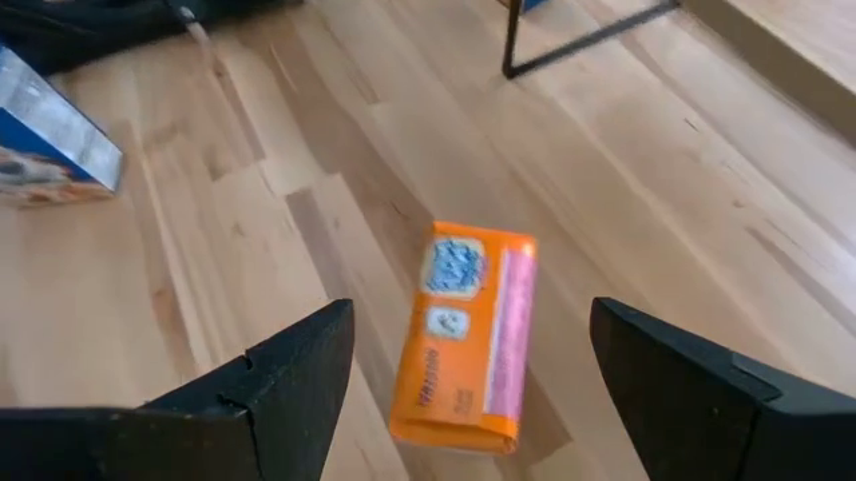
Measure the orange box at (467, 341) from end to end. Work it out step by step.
Actual span ≈ 7.2 cm
Opposite edges: (451, 446), (485, 229)
Span in pixels = √((485 - 451)² + (446 - 229)²) = 220 px
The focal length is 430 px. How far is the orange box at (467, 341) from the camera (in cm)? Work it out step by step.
Depth = focal length × actual span / span in pixels = 430 × 7.2 / 220 = 14.1 cm
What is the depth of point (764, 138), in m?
0.325
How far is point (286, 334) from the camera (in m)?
0.084
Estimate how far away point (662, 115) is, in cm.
33.8
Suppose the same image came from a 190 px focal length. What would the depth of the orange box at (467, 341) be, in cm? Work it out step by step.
Depth = focal length × actual span / span in pixels = 190 × 7.2 / 220 = 6.2 cm
